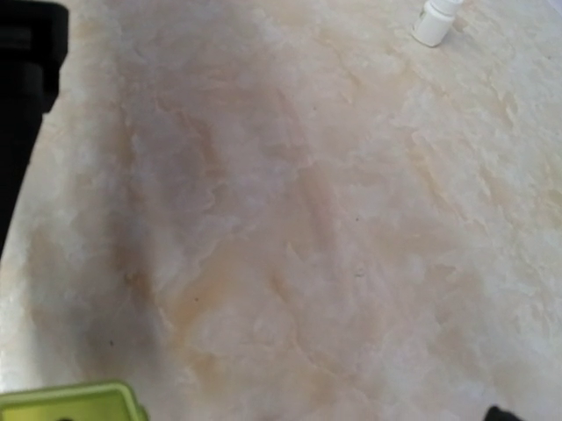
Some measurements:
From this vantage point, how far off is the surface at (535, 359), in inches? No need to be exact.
9 inches

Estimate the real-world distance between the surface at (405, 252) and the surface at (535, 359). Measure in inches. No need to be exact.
4 inches

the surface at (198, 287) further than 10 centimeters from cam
Yes

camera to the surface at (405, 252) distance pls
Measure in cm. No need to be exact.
26 centimeters

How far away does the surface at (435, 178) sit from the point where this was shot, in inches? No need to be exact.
12 inches

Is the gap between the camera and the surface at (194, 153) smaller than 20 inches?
Yes

